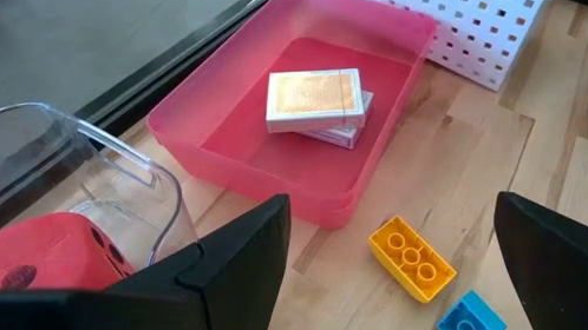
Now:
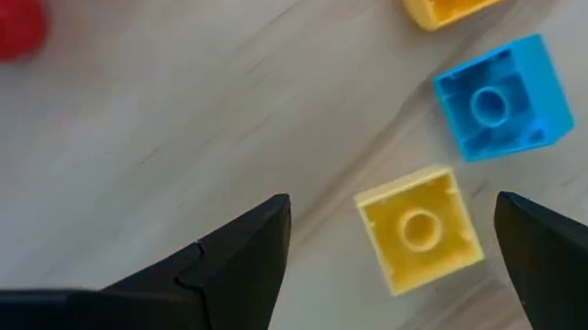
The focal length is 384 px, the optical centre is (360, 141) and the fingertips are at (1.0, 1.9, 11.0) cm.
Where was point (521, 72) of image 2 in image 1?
[471, 311]
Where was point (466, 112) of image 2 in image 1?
out of view
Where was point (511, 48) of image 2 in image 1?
[462, 301]
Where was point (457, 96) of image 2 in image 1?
out of view
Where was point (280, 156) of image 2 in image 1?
out of view
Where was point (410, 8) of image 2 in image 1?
[413, 295]
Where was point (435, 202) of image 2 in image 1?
out of view
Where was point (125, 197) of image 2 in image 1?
out of view
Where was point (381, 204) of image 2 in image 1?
out of view
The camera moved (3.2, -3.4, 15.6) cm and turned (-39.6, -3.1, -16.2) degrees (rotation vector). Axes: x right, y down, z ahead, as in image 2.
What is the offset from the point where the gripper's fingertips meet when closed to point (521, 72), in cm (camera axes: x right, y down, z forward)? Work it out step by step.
Match in image 1: (471, 311)
Lens distortion: small
Corrected for the turn = (471, 311) rotated by (39.6, 3.1, 16.2) degrees = (473, 63)
Shift in x = 473 − 521 = -48 px
Pixels from centre = 473 − 360 = 113 px
Depth = (focal length × move right − pixels from centre × move ahead) ÷ shift = (384 × 3.2 − 113 × 15.6) ÷ (-48) = (1228.8 − 1762.8) ÷ (-48) = -534 ÷ (-48) = 11.1 cm
Right of the camera = (x − centre x) × depth ÷ focal length = (521 − 360) × 11.1 ÷ 384 = 4.7 cm
Down from the camera = (y − centre y) × depth ÷ focal length = (72 − 141) × 11.1 ÷ 384 = -2.0 cm
Offset = (right, down, depth) − fingertips = (4.7, -2.0, 11.1) − (1.0, 1.9, 11.0) = (3.7, -3.9, 0.1) cm
Between the fingers? no
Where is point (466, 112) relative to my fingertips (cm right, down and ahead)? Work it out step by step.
Match in image 1: out of view, so can't triangulate
Estimated depth ≈ 13.0 cm
Right of the camera = (x − centre x) × depth ÷ focal length = (466 − 360) × 13.0 ÷ 384 = 3.6 cm
Down from the camera = (y − centre y) × depth ÷ focal length = (112 − 141) × 13.0 ÷ 384 = -1.0 cm
Offset = (right, down, depth) − fingertips = (3.6, -1.0, 13.0) − (1.0, 1.9, 11.0) = (2.6, -2.9, 2.0) cm
Between the fingers? no
